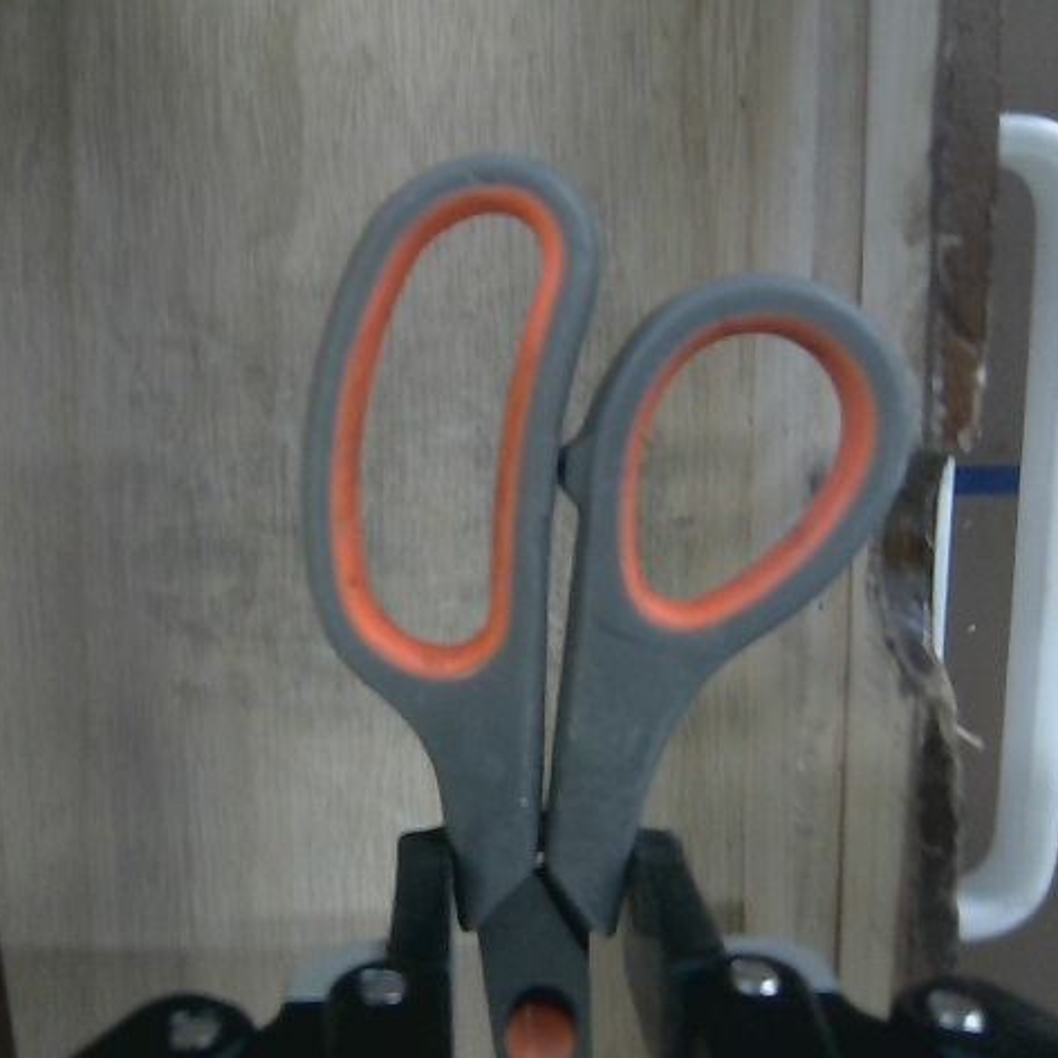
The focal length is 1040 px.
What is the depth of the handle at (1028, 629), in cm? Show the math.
Actual size: about 16.4 cm
Opposite edges: (1012, 929), (1056, 123)
Size in pixels = sqrt((1056 - 1012)^2 + (929 - 123)^2) = 807 px
Depth = focal length * actual size / size in pixels = 1040 * 16.4 / 807 = 21.1 cm
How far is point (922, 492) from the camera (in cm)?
18.9
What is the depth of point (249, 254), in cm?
23.3
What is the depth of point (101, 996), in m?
0.26
